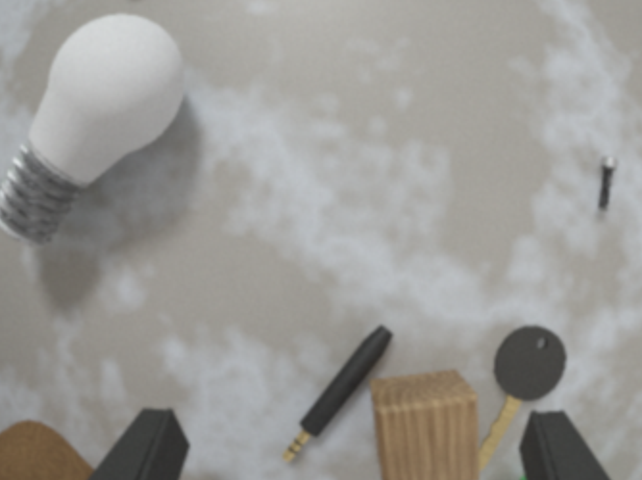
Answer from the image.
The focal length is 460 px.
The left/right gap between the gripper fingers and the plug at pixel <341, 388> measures 0.004 m left.
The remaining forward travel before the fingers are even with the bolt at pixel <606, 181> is 0.072 m.
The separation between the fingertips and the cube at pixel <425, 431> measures 0.025 m.
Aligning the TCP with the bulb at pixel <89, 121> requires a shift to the left.
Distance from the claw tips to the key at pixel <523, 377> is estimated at 0.071 m.
